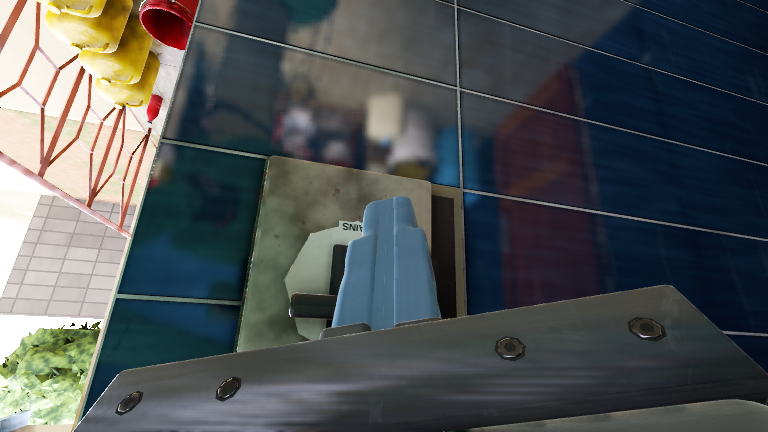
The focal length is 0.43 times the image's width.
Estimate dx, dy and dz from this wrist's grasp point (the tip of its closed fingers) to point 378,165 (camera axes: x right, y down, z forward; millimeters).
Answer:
(-12, -79, 374)

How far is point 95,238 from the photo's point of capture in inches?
240.07

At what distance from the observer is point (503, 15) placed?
0.719m

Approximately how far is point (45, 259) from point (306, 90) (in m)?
7.765

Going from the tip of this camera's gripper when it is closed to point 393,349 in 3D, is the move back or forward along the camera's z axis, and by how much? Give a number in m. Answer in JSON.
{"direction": "back", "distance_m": 0.091}

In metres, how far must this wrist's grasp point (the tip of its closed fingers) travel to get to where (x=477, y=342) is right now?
0.097

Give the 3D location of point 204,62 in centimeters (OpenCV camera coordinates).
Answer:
(-26.0, -22.3, 49.6)

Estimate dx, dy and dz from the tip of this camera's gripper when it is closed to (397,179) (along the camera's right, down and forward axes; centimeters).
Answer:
(1.6, -5.4, 34.2)

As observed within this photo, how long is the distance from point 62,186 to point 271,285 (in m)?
7.380

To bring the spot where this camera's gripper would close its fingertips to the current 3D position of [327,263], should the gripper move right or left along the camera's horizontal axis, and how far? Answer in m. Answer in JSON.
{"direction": "left", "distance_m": 0.074}

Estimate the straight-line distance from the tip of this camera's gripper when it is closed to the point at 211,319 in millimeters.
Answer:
346

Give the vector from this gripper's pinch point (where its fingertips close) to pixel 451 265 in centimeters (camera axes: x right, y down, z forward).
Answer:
(9.6, 7.2, 35.0)

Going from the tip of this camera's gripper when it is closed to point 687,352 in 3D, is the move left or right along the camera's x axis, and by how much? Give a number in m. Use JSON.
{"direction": "right", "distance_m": 0.039}

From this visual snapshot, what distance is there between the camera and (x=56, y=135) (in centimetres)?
209.3

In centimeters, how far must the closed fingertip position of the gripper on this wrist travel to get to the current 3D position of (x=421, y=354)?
9.7

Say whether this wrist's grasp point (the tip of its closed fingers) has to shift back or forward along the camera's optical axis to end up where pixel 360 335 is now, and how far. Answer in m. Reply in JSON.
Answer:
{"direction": "back", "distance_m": 0.087}

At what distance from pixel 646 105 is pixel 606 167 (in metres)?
0.237

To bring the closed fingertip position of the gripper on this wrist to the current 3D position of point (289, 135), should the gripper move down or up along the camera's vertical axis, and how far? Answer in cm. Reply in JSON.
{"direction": "up", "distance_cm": 11.8}

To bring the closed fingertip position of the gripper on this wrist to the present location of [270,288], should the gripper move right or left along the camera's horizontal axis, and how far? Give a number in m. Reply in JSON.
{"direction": "left", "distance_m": 0.137}

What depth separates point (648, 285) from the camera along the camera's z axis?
24.04 inches
